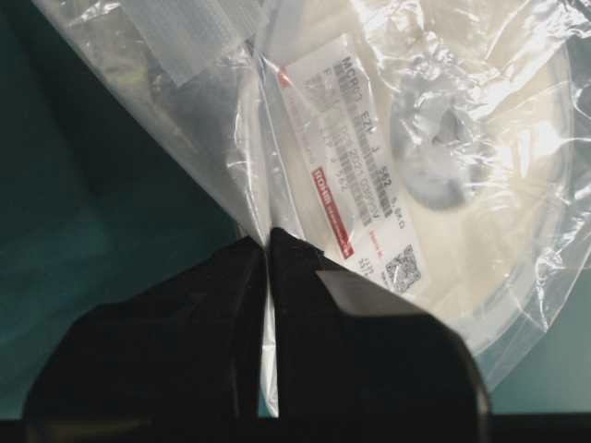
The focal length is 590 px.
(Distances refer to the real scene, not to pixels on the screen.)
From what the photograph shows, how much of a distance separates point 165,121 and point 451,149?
0.097 m

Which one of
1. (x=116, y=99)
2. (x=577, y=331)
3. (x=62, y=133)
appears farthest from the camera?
(x=577, y=331)

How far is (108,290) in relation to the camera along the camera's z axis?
0.442 ft

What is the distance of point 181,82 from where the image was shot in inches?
6.25

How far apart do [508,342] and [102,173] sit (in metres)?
0.174

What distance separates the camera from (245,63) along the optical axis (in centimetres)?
16.5

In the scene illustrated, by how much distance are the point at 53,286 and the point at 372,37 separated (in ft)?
0.392

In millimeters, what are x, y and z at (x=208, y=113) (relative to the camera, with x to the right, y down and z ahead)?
(-21, -29, 161)

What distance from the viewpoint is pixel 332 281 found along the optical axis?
0.102m

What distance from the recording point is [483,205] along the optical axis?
210 mm

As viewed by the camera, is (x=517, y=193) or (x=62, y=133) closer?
(x=62, y=133)

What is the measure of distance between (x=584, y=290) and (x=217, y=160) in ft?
0.664

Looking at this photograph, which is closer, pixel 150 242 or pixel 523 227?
pixel 150 242

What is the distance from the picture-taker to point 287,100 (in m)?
0.171

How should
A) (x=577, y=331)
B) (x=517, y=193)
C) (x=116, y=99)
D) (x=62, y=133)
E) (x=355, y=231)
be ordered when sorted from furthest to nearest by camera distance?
(x=577, y=331), (x=517, y=193), (x=355, y=231), (x=116, y=99), (x=62, y=133)

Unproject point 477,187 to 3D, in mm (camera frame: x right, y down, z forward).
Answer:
(68, -11, 207)

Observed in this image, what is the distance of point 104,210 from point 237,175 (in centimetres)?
4.3

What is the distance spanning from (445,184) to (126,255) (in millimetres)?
112

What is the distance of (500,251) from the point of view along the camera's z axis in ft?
0.717

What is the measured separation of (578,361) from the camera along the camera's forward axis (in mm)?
279

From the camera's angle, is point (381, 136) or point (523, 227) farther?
point (523, 227)

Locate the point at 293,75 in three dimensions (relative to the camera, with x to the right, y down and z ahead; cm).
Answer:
(0.2, -4.2, 17.1)

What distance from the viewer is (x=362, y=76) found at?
18.0 centimetres
